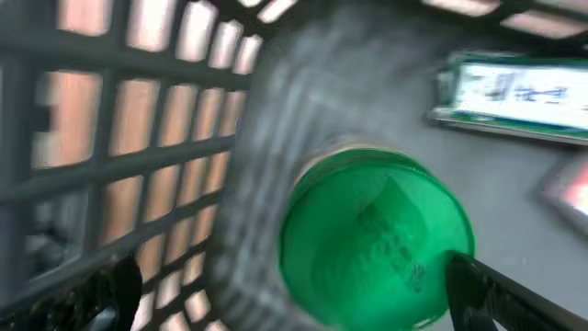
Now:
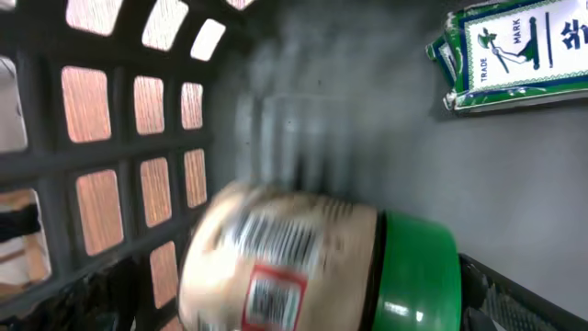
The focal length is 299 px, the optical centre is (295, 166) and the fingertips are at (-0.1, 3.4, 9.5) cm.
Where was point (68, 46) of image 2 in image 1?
out of view
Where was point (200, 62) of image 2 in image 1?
[262, 22]
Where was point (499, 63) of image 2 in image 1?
[475, 97]
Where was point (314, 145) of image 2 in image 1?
[328, 117]
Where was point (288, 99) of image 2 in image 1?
[317, 75]
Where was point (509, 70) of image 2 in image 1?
[479, 103]
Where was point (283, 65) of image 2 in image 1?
[322, 46]
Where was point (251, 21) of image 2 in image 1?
[312, 3]
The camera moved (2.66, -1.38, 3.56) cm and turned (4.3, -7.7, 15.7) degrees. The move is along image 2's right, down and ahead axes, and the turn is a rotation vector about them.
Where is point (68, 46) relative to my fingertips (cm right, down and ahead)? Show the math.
In image 1: out of view, so can't triangulate
Estimated depth ≈ 7.8 cm
Right of the camera = (x - centre x) × depth / focal length = (68 - 295) × 7.8 / 299 = -5.9 cm
Down from the camera = (y - centre y) × depth / focal length = (46 - 166) × 7.8 / 299 = -3.1 cm
Offset = (right, down, depth) - fingertips = (-5.9, -3.1, 7.8) - (-0.1, 3.4, 9.5) = (-5.8, -6.5, -1.7) cm
If I closed now, would that point be between the fingertips? no
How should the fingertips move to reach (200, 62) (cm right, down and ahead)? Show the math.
In image 1: (262, 22)
Lens distortion: small
With the camera's turn undone = (262, 22) rotated by (-4.3, 7.7, -15.7) degrees = (269, 58)
Shift in x = 269 - 200 = 69 px
Pixels from centre = 269 - 295 = -26 px
Depth = (focal length × move right - pixels from centre × move ahead) / shift = (299 × 2.66 - (-26) × 3.56) / 69 = (795.34 - (-92.56)) / 69 = 887.9 / 69 = 12.9 cm
Right of the camera = (x - centre x) × depth / focal length = (200 - 295) × 12.9 / 299 = -4.1 cm
Down from the camera = (y - centre y) × depth / focal length = (62 - 166) × 12.9 / 299 = -4.5 cm
Offset = (right, down, depth) - fingertips = (-4.1, -4.5, 12.9) - (-0.1, 3.4, 9.5) = (-4.0, -7.9, 3.4) cm
If I closed now, would that point be between the fingertips? no
